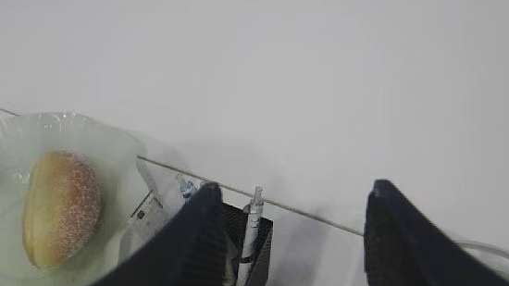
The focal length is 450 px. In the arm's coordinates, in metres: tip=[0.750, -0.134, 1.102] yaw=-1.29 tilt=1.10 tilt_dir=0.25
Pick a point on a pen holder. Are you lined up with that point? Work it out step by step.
Pen holder: at (251, 284)
Where the gripper would land if lowered vertically: below the image
Gap right in the image ≈ -0.012 m
Gap up in the image ≈ 0.046 m
Image right, in the arm's axes = (cos(yaw), sin(yaw)) = (cos(-1.29), sin(-1.29)) = (0.277, -0.961)
Image up, in the arm's axes = (-sin(yaw), cos(yaw)) = (0.961, 0.277)
Move = gap right × image right + gap up × image up = -0.012 × (0.277, -0.961) + 0.046 × (0.961, 0.277) = (0.041, 0.024) m
New position = tip + move = (0.750, -0.134) + (0.041, 0.024) = (0.791, -0.110) m
Distance to move = √(0.041² + 0.024²) = 0.048 m
Lined up (within 0.02 m)? 0.048 ≥ 0.02, so no
